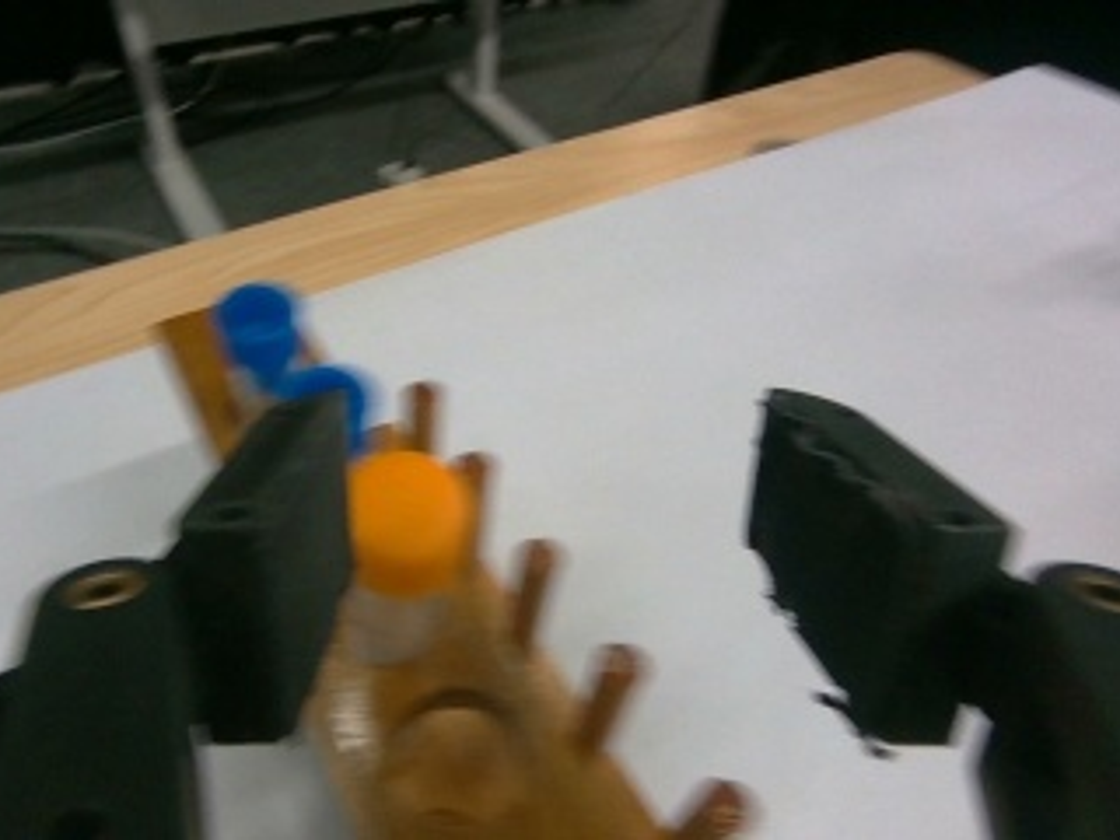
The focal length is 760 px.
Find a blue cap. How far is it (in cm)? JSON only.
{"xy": [257, 306], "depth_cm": 15.0}
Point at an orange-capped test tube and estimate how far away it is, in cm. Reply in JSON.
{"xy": [407, 495], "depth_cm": 11.5}
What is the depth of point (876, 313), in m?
0.357
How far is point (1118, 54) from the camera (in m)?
0.912
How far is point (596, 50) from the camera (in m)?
2.107
